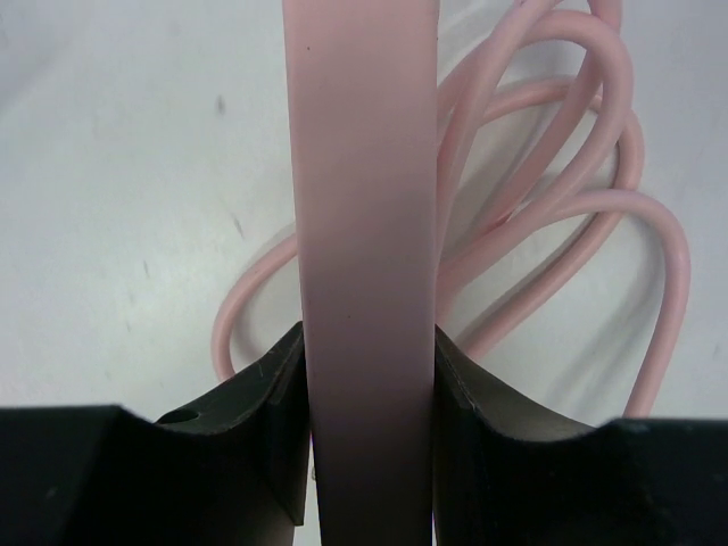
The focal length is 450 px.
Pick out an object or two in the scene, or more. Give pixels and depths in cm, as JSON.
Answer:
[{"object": "pink bar", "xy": [364, 205], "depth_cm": 8.1}]

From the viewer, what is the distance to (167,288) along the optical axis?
0.594 ft

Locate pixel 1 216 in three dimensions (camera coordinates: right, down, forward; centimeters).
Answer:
(-14.8, -2.5, 17.7)

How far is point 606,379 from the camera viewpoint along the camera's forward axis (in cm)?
17.9

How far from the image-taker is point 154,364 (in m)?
0.192

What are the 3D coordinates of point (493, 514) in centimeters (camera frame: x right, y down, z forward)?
(1.7, 3.4, 6.4)

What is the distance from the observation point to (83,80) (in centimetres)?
15.8

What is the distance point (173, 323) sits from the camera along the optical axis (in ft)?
0.609

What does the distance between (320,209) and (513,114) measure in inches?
4.00

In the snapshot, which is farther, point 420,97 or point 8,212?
point 8,212

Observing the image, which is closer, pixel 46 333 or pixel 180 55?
pixel 180 55

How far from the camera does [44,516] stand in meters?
0.030

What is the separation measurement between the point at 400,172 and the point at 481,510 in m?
0.056

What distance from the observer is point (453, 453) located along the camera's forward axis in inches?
3.45

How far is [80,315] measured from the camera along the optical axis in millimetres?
188

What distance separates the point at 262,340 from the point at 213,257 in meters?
0.039

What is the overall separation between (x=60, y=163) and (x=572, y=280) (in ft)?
0.653
